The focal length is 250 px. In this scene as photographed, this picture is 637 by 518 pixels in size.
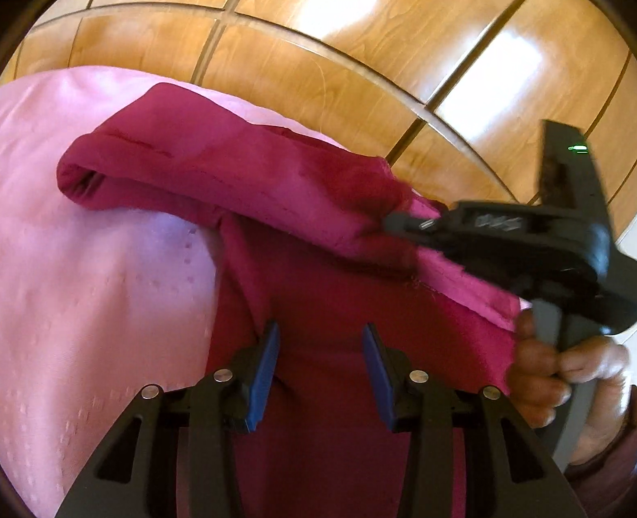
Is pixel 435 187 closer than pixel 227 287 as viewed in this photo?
No

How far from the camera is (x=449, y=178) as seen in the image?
0.432m

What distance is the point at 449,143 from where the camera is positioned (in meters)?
0.381

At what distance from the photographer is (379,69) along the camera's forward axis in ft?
0.990

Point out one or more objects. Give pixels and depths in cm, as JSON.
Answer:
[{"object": "crimson knit garment", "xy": [321, 305], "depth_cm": 15.8}]

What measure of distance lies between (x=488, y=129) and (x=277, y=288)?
0.477m

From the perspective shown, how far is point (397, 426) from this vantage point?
0.062 m

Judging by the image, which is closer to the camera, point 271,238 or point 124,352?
point 124,352

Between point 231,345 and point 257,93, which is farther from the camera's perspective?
point 257,93

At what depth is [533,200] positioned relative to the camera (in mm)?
434

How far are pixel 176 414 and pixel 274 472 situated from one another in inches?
2.26

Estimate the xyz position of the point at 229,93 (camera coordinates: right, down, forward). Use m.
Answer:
(-0.146, -0.271, 0.324)

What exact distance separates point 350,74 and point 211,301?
1.238 feet

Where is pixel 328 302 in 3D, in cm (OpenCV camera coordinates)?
(0.6, 2.8, 16.1)

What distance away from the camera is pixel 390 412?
2.55 inches

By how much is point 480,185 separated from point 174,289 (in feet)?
1.813

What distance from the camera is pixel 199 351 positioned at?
0.348 ft

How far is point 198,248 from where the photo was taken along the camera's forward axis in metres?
0.139
